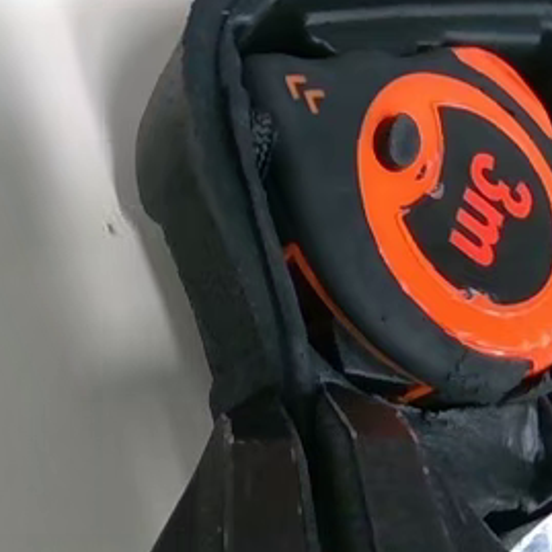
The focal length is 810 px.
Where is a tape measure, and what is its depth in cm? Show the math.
Position in the image: (431, 210)
Opposite edges: (401, 58), (470, 402)
Apparent span = √((470 - 401)² + (402 - 58)²) = 351 px
Physical span ≈ 5.1 cm
Depth = focal length · physical span / apparent span = 810 · 5.1 / 351 = 11.8 cm
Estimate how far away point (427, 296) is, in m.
0.10
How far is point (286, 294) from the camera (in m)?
0.10
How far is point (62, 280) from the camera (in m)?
0.12
